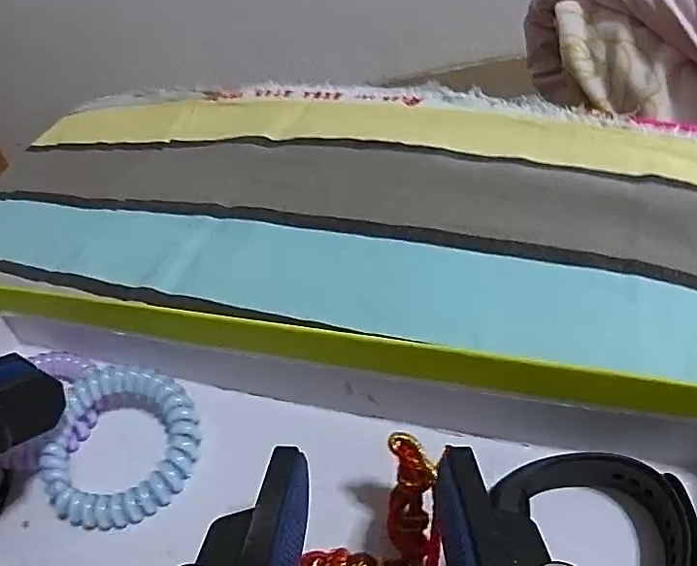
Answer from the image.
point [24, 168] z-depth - 34.8 cm.
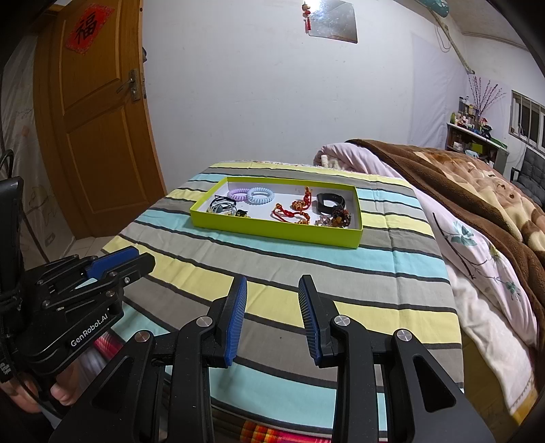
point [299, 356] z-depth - 17.3 cm.
